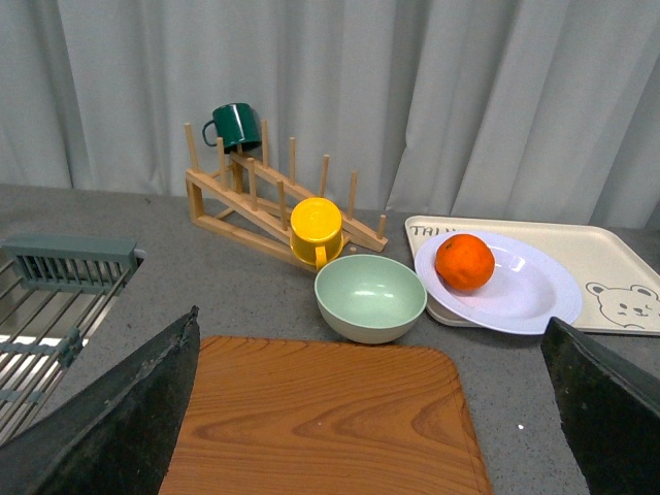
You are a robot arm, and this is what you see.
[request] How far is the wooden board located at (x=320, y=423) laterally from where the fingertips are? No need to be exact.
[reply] From here, 0.02 m to the left.
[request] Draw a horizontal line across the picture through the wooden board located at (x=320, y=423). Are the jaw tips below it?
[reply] No.
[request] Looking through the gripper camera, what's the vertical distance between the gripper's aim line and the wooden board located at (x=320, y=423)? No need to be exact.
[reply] About 0.27 m down.
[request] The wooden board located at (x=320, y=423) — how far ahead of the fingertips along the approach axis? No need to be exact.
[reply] 0.18 m along the approach axis.
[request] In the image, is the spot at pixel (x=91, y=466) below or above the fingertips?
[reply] The spot at pixel (x=91, y=466) appears below the fingertips in the image.
